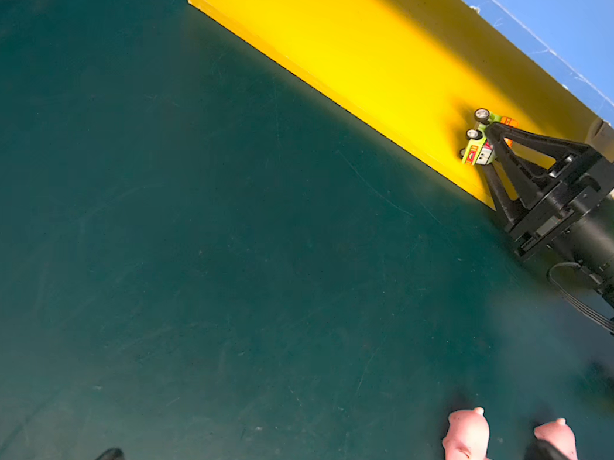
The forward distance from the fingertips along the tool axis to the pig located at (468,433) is 13.8 centimetres.
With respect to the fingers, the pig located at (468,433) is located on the right.
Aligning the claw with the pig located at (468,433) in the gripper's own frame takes 11.0 centimetres right and 17.3 centimetres down.
